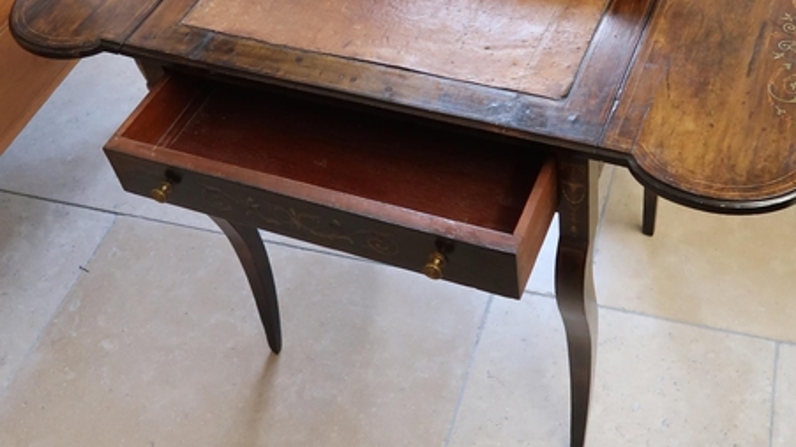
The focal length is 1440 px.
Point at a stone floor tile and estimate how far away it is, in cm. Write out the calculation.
Location: (632, 401)
Edge pixels: (463, 398), (770, 401)
Span in the image = √((770 − 463)² + (401 − 398)²) = 307 px
Real span ≈ 47.4 cm
Depth = focal length × real span / span in the image = 1440 × 47.4 / 307 = 222.3 cm
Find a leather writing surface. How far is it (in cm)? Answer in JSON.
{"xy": [410, 7], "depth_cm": 187.3}
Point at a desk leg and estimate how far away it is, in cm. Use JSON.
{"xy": [579, 285], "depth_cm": 186.5}
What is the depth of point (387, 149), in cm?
190.2
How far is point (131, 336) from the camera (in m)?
2.403
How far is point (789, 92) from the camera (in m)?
1.712
